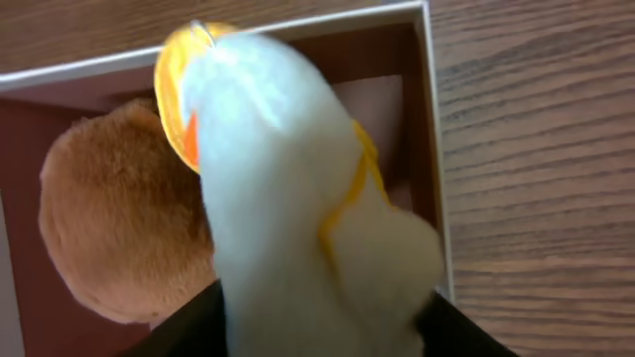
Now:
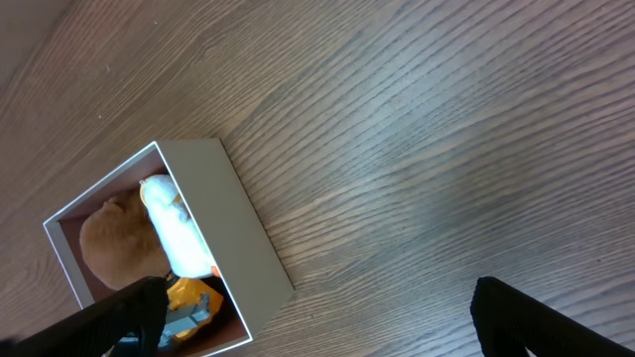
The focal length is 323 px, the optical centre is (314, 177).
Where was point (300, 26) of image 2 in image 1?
out of view
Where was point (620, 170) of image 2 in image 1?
out of view
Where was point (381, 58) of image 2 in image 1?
out of view
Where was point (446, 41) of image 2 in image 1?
out of view
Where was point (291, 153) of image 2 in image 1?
[541, 154]
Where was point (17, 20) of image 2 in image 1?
out of view
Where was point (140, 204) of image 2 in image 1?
hidden
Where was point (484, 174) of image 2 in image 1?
out of view
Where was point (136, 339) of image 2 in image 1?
on the gripper
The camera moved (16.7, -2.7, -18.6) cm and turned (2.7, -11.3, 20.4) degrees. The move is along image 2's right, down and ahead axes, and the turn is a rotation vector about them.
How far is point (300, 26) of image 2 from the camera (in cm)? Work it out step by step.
Same point in image 1: out of view, so can't triangulate
Depth by eye ~ 31.2 cm
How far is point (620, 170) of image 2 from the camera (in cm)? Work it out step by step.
Same point in image 1: out of view, so can't triangulate
Depth by eye ~ 24.2 cm
